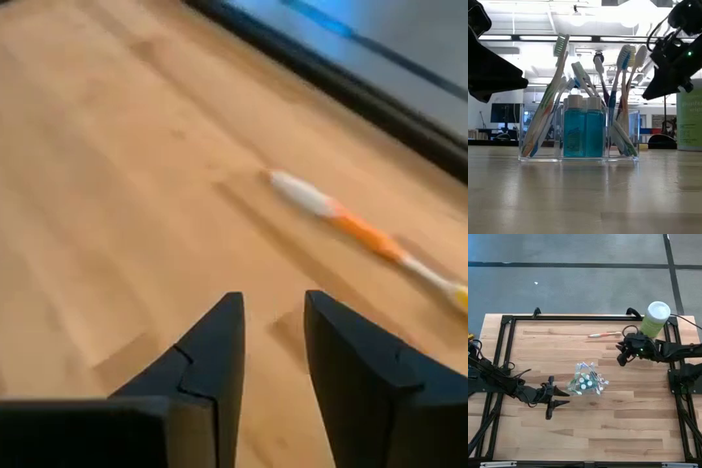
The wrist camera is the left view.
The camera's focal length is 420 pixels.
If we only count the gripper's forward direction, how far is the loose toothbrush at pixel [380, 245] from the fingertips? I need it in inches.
6.1 in in the pointing direction.

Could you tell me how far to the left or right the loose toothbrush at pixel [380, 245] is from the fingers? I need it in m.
Best guess: 0.079 m to the right.

